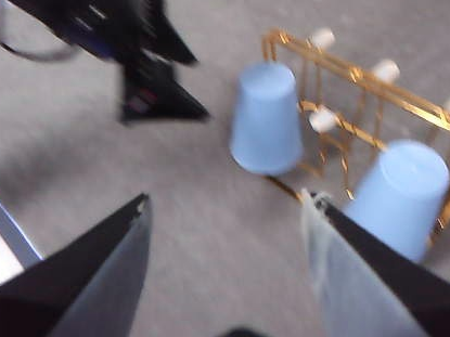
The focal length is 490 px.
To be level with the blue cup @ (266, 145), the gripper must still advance 34.5 cm.
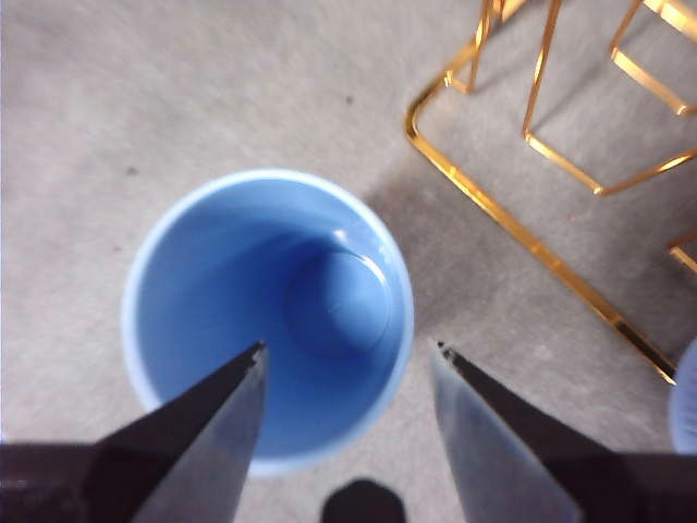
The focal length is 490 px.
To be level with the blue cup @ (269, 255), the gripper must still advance 7.5 cm.
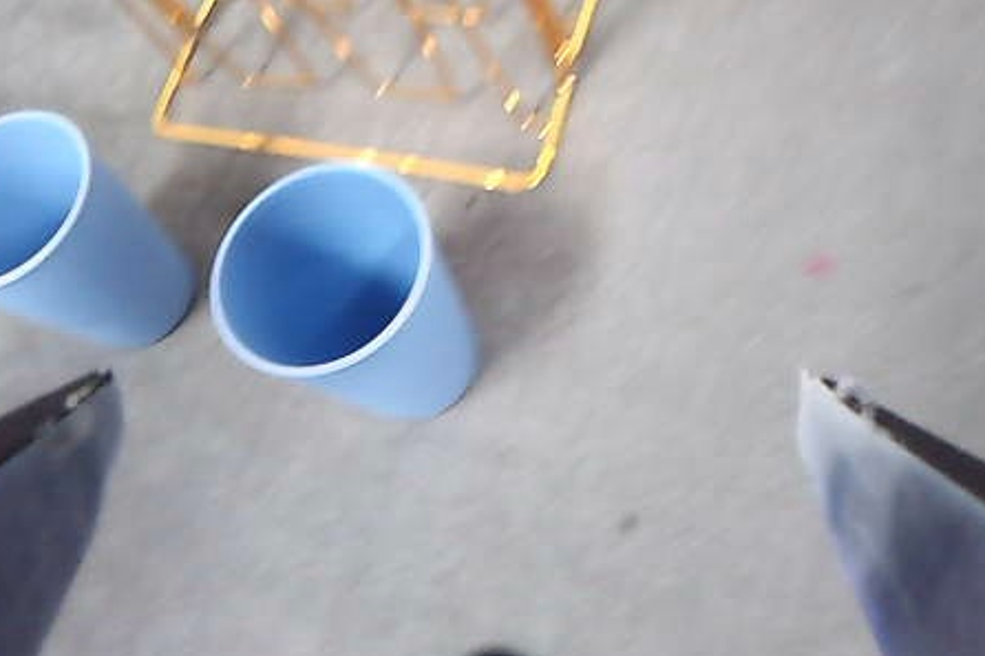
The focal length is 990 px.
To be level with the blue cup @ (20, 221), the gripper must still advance 30.9 cm.
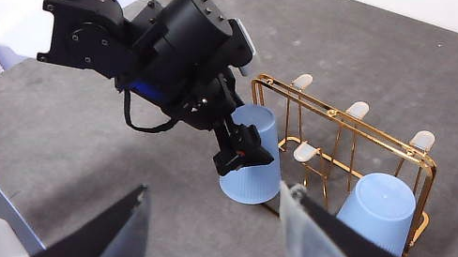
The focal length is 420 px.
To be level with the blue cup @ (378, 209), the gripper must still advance 22.5 cm.
